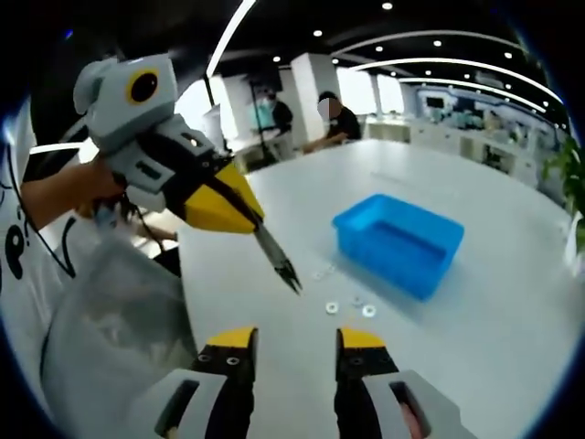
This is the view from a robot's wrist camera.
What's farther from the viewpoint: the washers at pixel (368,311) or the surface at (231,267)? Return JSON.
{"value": "surface at (231,267)"}
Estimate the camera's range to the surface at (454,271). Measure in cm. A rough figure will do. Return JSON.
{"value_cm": 20}
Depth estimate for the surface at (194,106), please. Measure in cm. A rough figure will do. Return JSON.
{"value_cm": 247}
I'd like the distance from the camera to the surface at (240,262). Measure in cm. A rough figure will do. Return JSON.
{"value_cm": 31}
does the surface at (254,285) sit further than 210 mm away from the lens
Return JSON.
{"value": true}
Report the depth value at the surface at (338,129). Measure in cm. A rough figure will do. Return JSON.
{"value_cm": 172}
